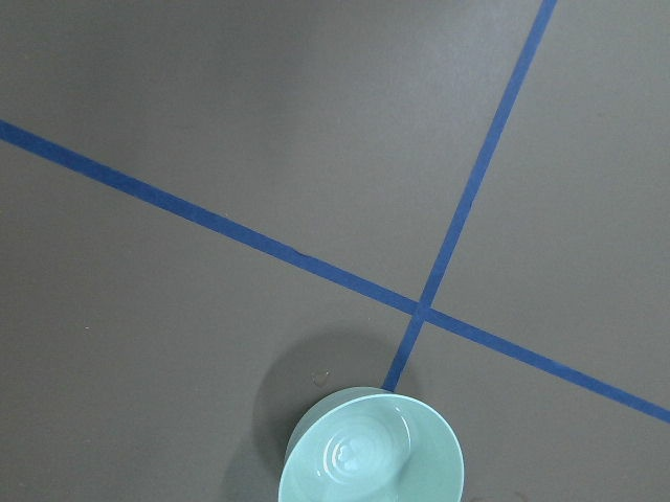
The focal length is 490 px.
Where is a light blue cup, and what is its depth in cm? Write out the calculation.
Position in the image: (371, 445)
Edge pixels: (289, 444), (458, 444)
Span in the image = 458 − 289 = 169 px
Actual span ≈ 9.8 cm
Depth = focal length × actual span ÷ span in the image = 490 × 9.8 ÷ 169 = 28.4 cm
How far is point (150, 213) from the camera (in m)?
0.267
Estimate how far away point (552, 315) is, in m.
0.331
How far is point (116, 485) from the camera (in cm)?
27.7
